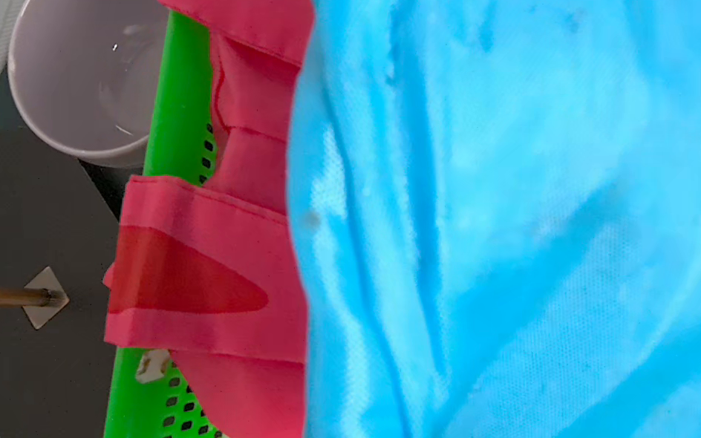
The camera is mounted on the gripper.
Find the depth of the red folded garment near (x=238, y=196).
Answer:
About 194 millimetres.
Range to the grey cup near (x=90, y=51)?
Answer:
It's roughly 311 millimetres from the lens.
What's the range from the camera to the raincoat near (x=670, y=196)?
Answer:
The depth is 80 millimetres.
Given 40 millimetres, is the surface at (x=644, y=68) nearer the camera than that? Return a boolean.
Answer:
False
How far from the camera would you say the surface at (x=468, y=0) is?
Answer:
About 70 millimetres.
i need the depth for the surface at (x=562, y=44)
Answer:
It's about 74 millimetres away.
